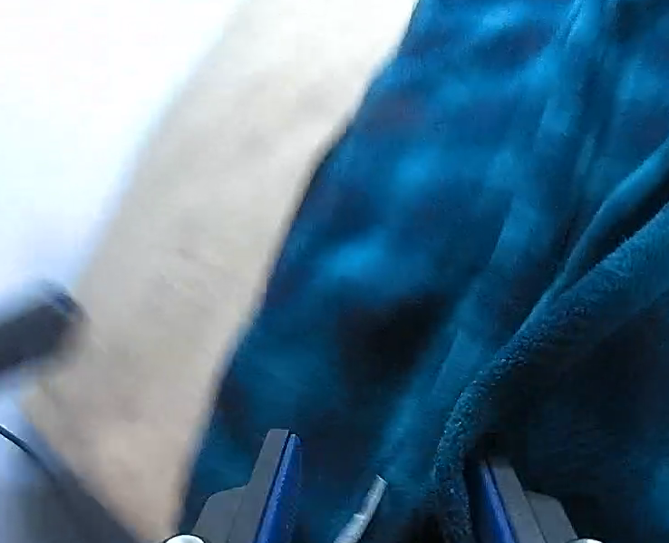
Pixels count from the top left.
Does the surface at (275, 88) appear closer to the camera than the surface at (252, 222) in this picture?
No
How far away does the surface at (202, 149) sit from the point where this was shot?
The depth is 44.7 cm.
Tell me the distance from the camera to the surface at (14, 41).
The surface at (14, 41) sits about 41.7 cm away.
How far does the camera sit from the surface at (375, 189)?
Somewhere near 23.9 cm.
What distance is the surface at (216, 474) from the camera at?
22.8 cm.
